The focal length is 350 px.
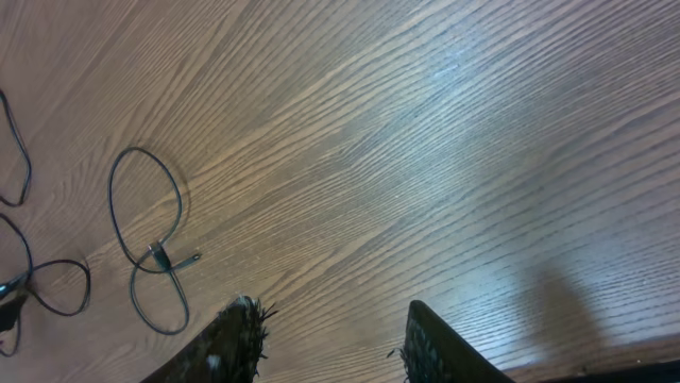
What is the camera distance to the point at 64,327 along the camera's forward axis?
65.1 cm

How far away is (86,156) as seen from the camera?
1.705ft

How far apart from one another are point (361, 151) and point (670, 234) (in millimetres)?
263

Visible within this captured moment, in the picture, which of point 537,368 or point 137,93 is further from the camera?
point 137,93

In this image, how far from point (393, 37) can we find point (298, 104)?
11.8cm

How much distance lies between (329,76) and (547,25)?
7.53 inches

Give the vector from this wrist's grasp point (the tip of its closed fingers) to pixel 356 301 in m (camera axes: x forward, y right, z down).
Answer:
(0.299, 0.022, 0.093)

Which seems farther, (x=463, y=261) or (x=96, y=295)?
(x=96, y=295)

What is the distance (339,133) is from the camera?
35.7 cm

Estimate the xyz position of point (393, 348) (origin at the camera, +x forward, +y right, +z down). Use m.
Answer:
(0.388, 0.064, 0.179)

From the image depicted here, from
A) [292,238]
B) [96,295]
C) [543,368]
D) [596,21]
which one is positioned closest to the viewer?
[596,21]

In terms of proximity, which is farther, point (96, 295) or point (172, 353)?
point (96, 295)

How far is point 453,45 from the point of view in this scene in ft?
0.984

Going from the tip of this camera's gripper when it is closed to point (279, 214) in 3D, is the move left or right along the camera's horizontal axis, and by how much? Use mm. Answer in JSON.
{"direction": "left", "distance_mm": 67}

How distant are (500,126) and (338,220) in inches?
7.30

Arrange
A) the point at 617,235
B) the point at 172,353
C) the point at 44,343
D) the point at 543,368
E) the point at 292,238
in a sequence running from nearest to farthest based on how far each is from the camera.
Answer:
the point at 617,235, the point at 543,368, the point at 292,238, the point at 172,353, the point at 44,343

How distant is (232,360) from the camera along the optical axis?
2.68 inches

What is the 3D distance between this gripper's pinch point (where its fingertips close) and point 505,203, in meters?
0.266

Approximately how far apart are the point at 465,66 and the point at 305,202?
21.2 cm

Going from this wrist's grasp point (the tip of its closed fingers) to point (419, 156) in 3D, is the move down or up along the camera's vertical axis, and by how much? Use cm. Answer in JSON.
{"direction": "up", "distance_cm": 6.6}

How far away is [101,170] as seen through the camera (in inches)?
20.20

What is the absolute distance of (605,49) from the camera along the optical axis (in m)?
0.261

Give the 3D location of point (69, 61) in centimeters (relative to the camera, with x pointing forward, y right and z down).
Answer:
(48.9, -38.3, -18.4)

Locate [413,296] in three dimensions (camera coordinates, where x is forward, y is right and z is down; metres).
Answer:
(0.365, 0.081, 0.113)

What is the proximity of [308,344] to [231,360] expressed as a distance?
1.313ft

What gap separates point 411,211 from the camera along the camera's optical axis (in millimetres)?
346

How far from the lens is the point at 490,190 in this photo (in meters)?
0.314
